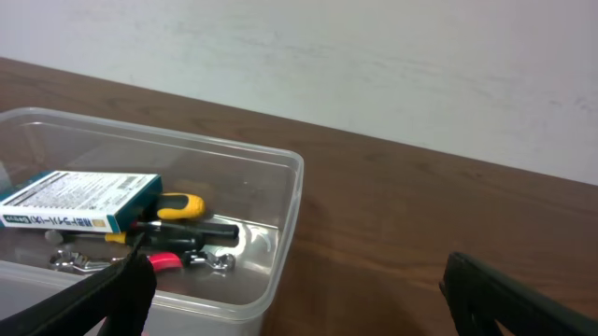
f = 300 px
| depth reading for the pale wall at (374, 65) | 53 cm |
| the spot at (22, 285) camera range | 20 cm |
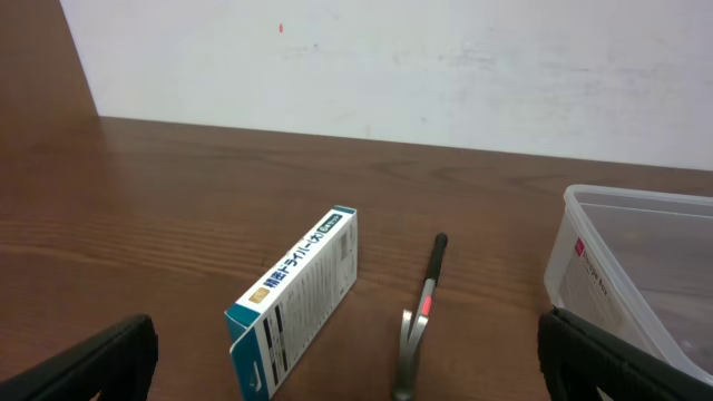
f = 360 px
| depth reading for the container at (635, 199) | 29 cm |
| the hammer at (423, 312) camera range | 30 cm |
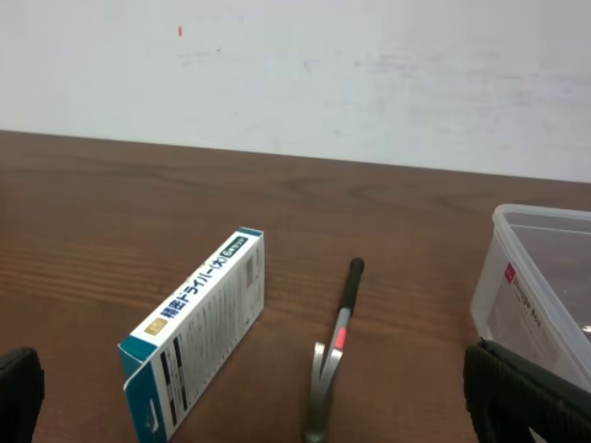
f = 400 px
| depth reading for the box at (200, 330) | 24 cm |
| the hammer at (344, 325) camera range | 32 cm |
